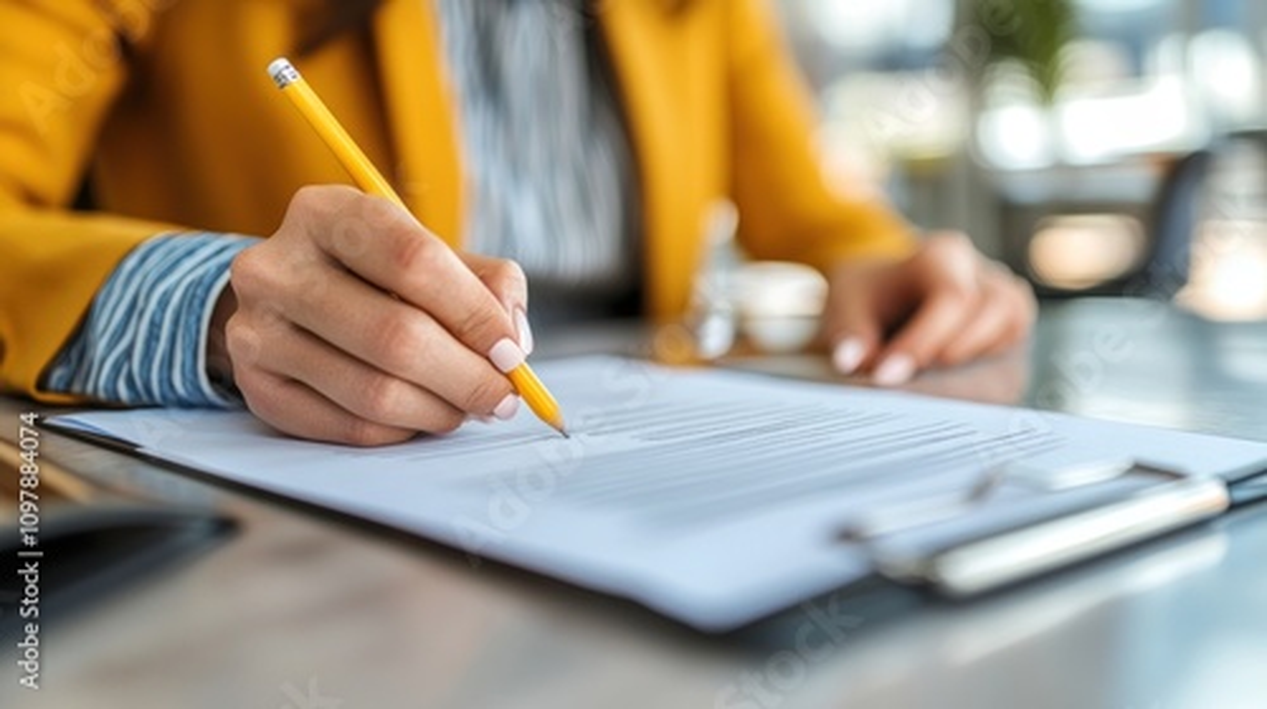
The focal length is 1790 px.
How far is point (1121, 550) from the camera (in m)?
0.49
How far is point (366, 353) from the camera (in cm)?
59.0
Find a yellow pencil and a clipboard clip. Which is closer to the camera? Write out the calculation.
Yellow pencil: at (386, 191), depth ≈ 60.6 cm
Clipboard clip: at (1057, 538), depth ≈ 47.3 cm
Compare the depths: 47.3 < 60.6
Answer: clipboard clip
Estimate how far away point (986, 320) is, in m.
0.90
